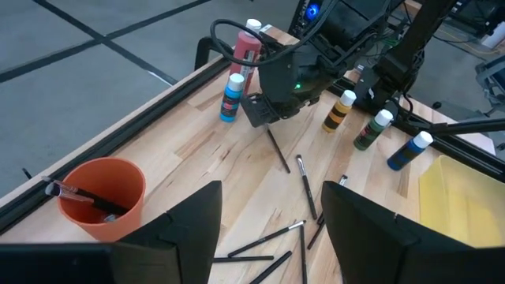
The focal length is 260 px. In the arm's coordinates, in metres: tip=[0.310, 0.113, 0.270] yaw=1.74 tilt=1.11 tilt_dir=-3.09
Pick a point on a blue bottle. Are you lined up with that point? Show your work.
Blue bottle: pixel (233, 89)
Spot straight below the gripper: below the picture
Offset right in the picture ≈ -0.006 m
Offset up in the picture ≈ 0.330 m
Picture right, in the arm's axes = (cos(yaw), sin(yaw)) = (cos(1.74), sin(1.74)) = (-0.168, 0.986)
Picture up, in the arm's axes = (-sin(yaw), cos(yaw)) = (-0.986, -0.168)
Move = offset right · picture right + offset up · picture up = -0.006 · (-0.168, 0.986) + 0.330 · (-0.986, -0.168) = (-0.324, -0.061) m
Goal = tip + move = (0.310, 0.113) + (-0.324, -0.061) = (-0.014, 0.052) m
Distance to move = √((-0.324)² + (-0.061)²) = 0.330 m
Lined up (within 0.02 m)? 0.330 ≥ 0.02, so no
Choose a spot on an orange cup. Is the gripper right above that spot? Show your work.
Orange cup: pixel (109, 177)
Spot straight below the gripper: below the picture
Offset right in the picture ≈ -0.144 m
Offset up in the picture ≈ 0.115 m
Picture right, in the arm's axes = (cos(yaw), sin(yaw)) = (cos(1.74), sin(1.74)) = (-0.168, 0.986)
Picture up, in the arm's axes = (-sin(yaw), cos(yaw)) = (-0.986, -0.168)
Move = offset right · picture right + offset up · picture up = -0.144 · (-0.168, 0.986) + 0.115 · (-0.986, -0.168) = (-0.089, -0.161) m
Goal = tip + move = (0.310, 0.113) + (-0.089, -0.161) = (0.221, -0.048) m
Distance to move = √((-0.089)² + (-0.161)²) = 0.184 m
Lined up (within 0.02 m)? 0.184 ≥ 0.02, so no
